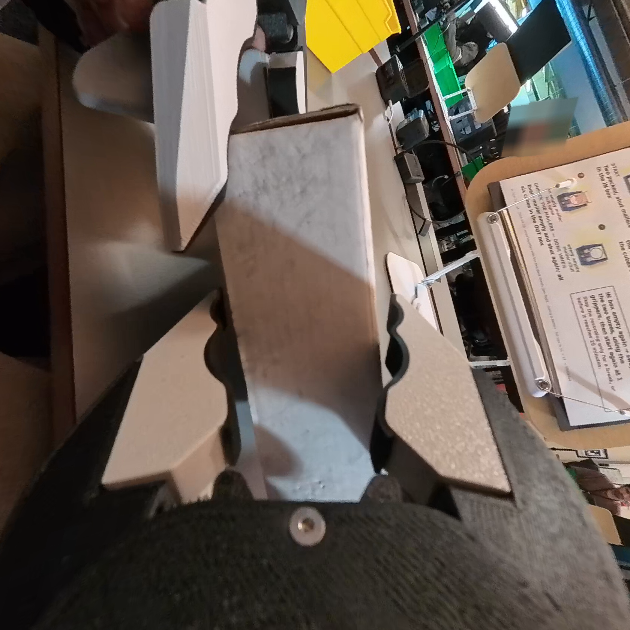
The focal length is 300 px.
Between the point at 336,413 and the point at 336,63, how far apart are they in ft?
1.679

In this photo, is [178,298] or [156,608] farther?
[178,298]

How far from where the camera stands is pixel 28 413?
17.4 centimetres

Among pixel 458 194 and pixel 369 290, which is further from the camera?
pixel 458 194

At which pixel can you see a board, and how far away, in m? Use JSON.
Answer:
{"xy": [579, 288], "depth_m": 0.332}

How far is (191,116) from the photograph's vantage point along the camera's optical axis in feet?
0.289

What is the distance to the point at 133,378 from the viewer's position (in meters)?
0.082

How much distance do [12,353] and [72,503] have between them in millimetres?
298

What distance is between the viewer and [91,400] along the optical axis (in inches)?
4.98

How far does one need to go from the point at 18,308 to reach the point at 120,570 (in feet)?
1.040

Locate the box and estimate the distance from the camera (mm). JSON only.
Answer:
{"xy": [299, 269], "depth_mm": 108}

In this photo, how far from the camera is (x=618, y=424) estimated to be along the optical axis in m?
0.315

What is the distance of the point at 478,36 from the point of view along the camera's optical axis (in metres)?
2.185

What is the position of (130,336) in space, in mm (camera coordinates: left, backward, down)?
(89, -145, 10)

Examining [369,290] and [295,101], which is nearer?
[369,290]

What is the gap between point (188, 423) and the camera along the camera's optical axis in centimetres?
7.0

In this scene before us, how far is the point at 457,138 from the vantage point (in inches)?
77.66

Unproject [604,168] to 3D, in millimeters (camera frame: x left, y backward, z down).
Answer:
(-321, -343, -162)

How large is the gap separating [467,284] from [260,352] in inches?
96.70

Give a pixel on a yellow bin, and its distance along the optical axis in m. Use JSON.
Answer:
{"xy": [345, 8], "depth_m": 0.362}
